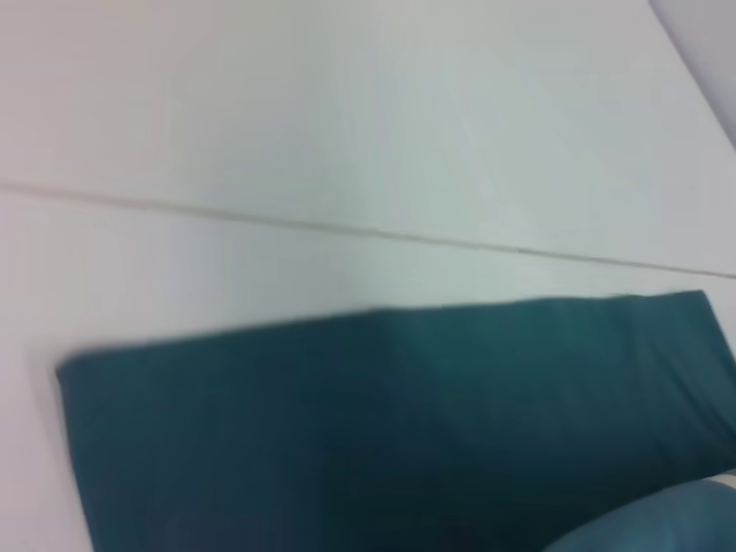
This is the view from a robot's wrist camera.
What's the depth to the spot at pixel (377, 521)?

12.9 inches

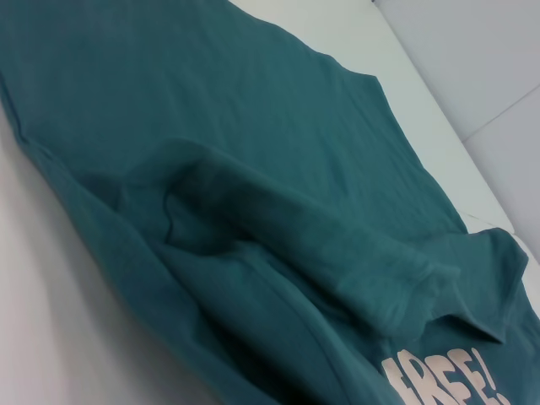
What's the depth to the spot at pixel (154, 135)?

11.7 inches

